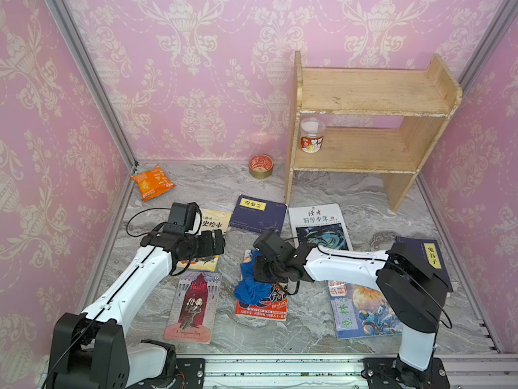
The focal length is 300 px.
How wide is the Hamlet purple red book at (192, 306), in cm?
13.4
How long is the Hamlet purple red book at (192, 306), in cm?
19.7
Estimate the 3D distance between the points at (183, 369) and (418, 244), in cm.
79.8
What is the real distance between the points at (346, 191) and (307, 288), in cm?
42.9
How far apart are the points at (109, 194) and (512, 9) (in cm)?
136.3
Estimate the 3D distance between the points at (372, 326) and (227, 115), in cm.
82.5
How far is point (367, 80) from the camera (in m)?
0.850
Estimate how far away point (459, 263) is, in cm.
99.1
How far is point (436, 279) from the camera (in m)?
0.505
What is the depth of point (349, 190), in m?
1.144
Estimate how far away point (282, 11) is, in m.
0.835
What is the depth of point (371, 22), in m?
0.855
